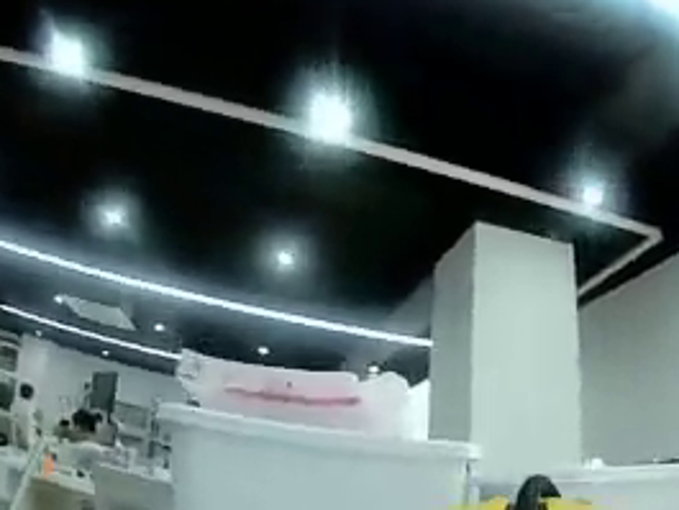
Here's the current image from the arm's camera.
Q1. What's the depth of the spot at (631, 442) in this frame?
A1. 328 centimeters

Q2. What's the depth to the spot at (547, 460)?
A2. 270 centimeters

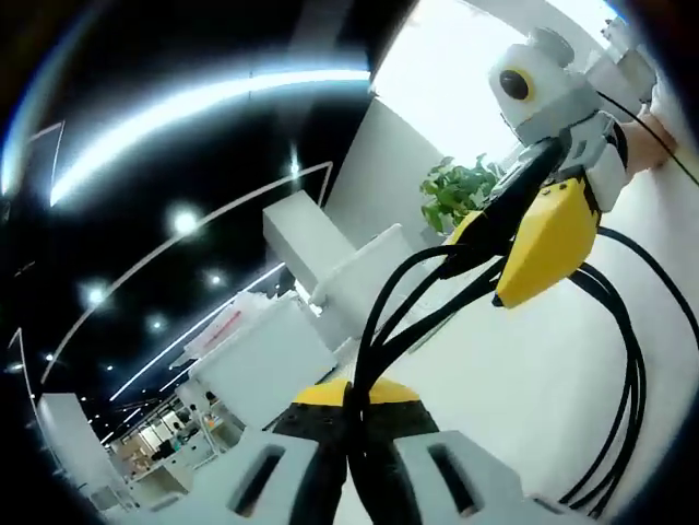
Q3. What's the depth of the spot at (190, 395) in this frame?
A3. 417 centimeters

Q4. What's the depth to the spot at (375, 91)?
A4. 240 centimeters

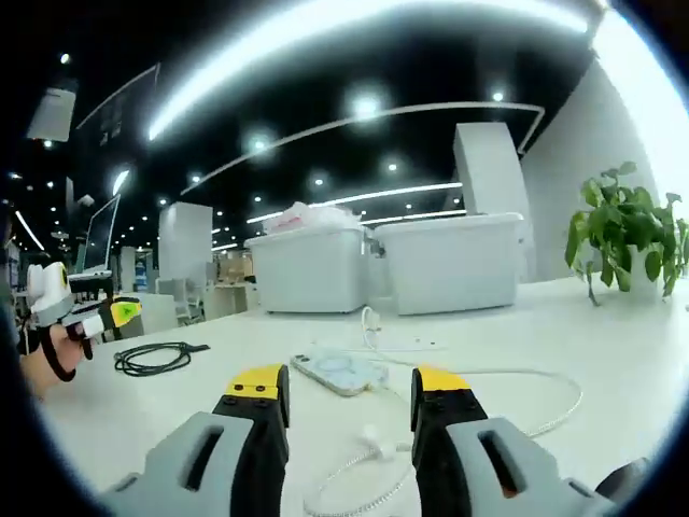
Q5. What's the depth of the spot at (518, 203) in this frame?
A5. 213 centimeters

Q6. What's the depth to the spot at (303, 242)?
A6. 69 centimeters

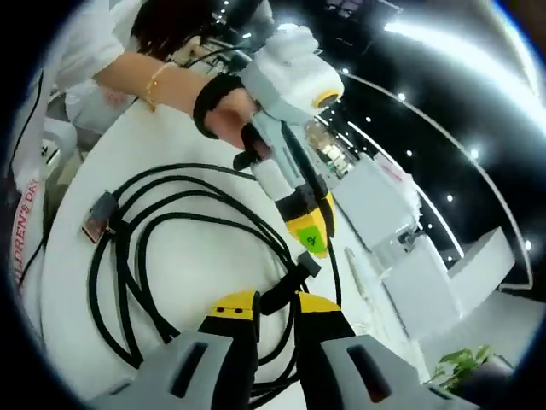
Q7. What's the depth of the spot at (412, 79) in this frame?
A7. 181 centimeters

Q8. What's the depth to the spot at (287, 360)?
A8. 10 centimeters

